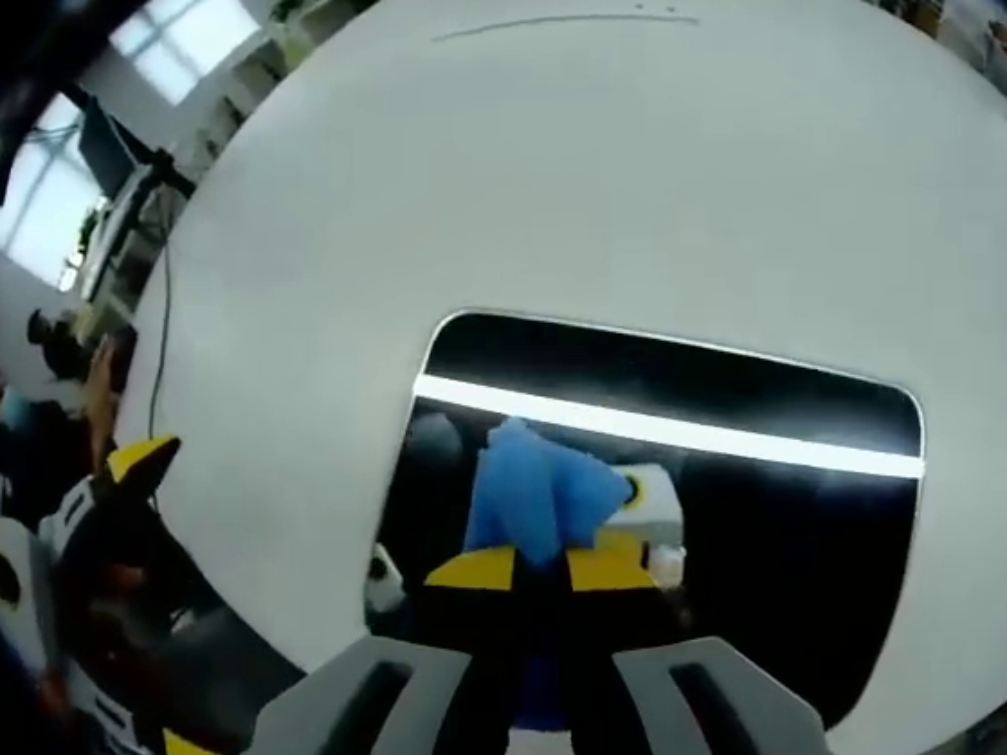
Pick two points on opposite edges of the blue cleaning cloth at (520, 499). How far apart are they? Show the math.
Physical span ≈ 4.1 cm
Endpoints: (475, 476), (593, 536)
Span in the image = √((593 − 475)² + (536 − 476)²) = 132 px
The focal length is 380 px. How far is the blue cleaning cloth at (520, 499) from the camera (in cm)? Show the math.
Distance = focal length × physical span ÷ span in the image = 380 × 4.1 ÷ 132 = 11.8 cm
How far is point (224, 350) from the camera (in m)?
0.23
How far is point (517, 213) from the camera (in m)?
0.19
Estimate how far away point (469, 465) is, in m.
0.15
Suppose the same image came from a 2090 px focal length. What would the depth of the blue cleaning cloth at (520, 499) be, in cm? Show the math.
Distance = focal length × physical span ÷ span in the image = 2090 × 4.1 ÷ 132 = 64.9 cm
